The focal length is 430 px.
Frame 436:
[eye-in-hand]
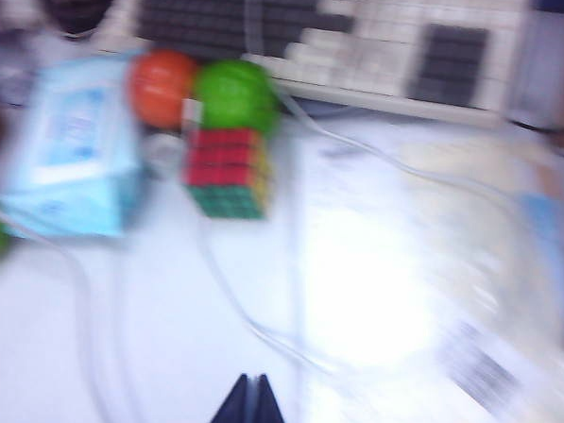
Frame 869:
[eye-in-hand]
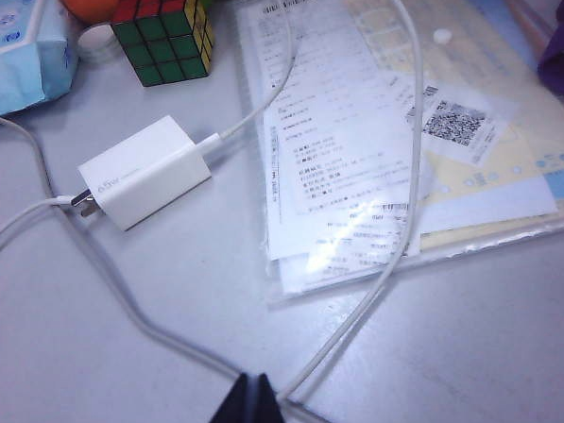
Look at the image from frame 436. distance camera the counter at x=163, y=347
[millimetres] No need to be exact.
About 350 mm
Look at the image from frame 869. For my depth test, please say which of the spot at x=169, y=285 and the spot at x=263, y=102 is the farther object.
The spot at x=263, y=102
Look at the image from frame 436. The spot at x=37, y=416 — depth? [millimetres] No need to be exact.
About 344 mm
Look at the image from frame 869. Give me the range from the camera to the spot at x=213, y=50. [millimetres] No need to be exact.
About 382 mm
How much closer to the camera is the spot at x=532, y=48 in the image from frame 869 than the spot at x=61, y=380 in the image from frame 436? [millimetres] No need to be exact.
73 mm
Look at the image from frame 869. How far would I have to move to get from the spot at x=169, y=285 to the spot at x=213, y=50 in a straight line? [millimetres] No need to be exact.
About 228 mm
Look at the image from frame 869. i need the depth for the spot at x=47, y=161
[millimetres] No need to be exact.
About 340 mm
